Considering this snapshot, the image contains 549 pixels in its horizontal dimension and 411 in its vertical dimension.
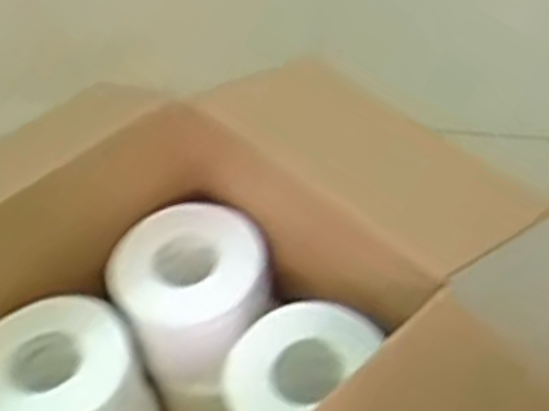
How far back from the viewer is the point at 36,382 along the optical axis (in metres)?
0.74

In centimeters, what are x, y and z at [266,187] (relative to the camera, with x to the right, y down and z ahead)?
(-0.7, -1.5, 77.0)

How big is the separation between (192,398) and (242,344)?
136 mm

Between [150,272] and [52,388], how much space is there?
0.12 meters

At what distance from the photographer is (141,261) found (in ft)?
2.61

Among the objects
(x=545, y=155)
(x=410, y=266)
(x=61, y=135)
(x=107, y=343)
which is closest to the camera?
(x=410, y=266)

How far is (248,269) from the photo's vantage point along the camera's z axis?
2.578 ft

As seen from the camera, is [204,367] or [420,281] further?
[204,367]

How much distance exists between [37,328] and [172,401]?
0.15m

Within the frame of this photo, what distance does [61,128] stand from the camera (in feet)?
2.99

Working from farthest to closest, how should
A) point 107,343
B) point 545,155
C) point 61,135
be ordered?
point 545,155 > point 61,135 > point 107,343

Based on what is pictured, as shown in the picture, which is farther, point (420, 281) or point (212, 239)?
point (212, 239)

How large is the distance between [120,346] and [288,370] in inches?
5.56

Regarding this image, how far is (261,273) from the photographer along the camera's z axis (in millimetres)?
788

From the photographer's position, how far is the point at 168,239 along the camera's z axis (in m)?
0.81

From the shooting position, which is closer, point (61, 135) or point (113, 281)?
point (113, 281)

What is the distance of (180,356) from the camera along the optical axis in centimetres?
78.8

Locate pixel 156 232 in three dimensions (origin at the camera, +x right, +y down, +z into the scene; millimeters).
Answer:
(-103, 23, 815)

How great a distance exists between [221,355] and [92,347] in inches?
4.26

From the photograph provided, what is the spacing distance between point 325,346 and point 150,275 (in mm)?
166

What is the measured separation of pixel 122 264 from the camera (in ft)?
2.61

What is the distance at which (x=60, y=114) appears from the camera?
928mm

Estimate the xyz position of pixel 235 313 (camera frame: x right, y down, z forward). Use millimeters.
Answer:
(-33, 90, 774)
